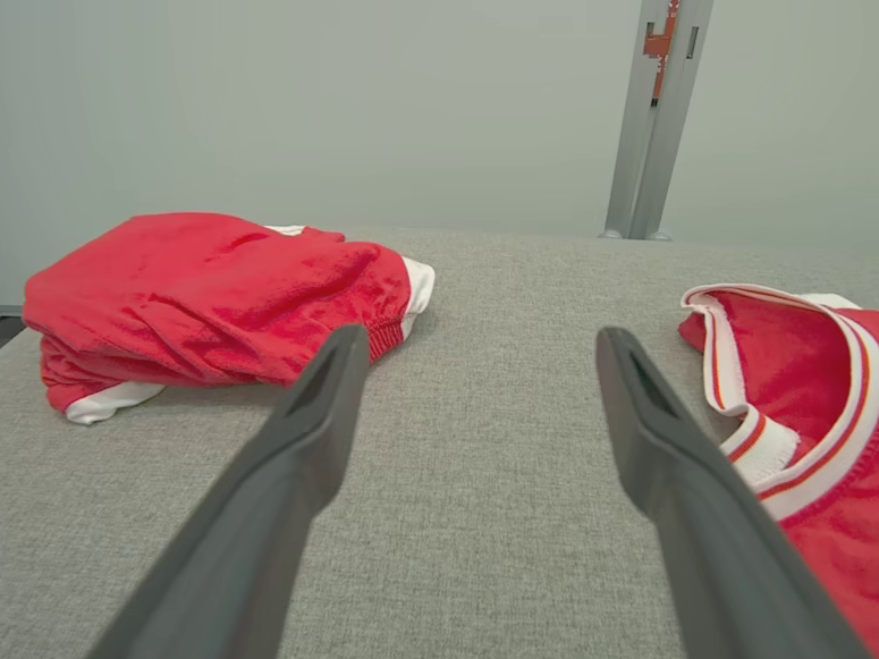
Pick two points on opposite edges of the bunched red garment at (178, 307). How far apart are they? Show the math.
Physical size ~ 18.2 cm
Opposite edges: (39, 335), (415, 261)
Apparent size = sqrt((415 - 39)**2 + (335 - 261)**2) = 383 px
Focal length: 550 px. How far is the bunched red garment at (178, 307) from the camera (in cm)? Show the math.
Depth = focal length * physical size / apparent size = 550 * 18.2 / 383 = 26.1 cm
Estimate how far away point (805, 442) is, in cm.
21.3
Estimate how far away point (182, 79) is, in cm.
67.6
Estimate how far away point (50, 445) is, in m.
0.250
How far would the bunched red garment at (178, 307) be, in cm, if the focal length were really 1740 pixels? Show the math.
Depth = focal length * physical size / apparent size = 1740 * 18.2 / 383 = 82.7 cm
